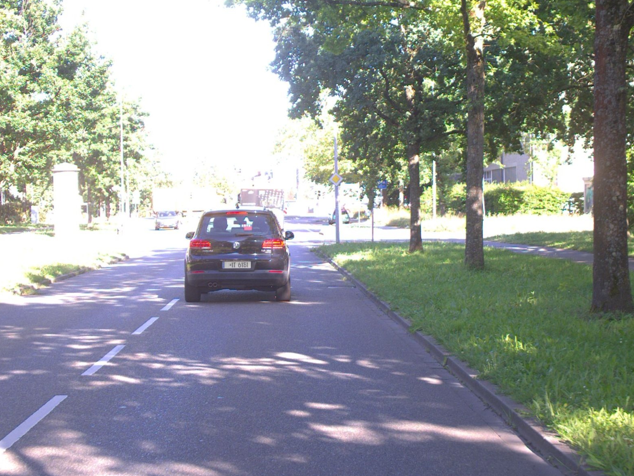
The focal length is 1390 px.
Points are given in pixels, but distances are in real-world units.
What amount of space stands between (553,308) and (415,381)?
20.4 ft

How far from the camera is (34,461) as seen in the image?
8.50m

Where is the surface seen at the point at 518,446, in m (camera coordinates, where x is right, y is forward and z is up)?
(1.34, 9.22, -1.37)

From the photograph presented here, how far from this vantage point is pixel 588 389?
35.0ft

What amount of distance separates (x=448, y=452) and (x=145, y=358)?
6310mm

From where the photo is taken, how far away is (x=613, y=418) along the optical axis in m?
8.99

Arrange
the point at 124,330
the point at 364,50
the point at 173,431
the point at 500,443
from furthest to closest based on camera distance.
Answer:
the point at 364,50 → the point at 124,330 → the point at 173,431 → the point at 500,443

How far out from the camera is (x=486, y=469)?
833 centimetres

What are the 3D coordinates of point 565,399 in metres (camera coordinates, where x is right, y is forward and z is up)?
(1.85, 10.36, -1.19)

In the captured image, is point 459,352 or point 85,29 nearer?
point 459,352

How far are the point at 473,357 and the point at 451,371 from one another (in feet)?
0.84

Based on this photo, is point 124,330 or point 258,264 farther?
point 258,264

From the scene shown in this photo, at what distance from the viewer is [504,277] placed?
26556 millimetres

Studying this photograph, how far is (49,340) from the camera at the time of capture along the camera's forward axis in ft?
55.1

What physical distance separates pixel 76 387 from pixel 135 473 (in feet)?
13.2

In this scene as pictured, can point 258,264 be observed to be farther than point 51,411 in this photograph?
Yes

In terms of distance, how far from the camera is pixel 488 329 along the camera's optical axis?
1538cm

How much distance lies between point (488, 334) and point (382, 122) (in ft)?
80.7

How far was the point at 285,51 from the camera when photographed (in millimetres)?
41052

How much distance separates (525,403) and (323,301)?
13568 millimetres

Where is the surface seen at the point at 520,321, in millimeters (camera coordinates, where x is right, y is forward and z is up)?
(2380, 16214, -966)

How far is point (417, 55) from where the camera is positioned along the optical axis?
38.4 m

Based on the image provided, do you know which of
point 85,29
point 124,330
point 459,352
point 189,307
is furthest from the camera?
point 85,29
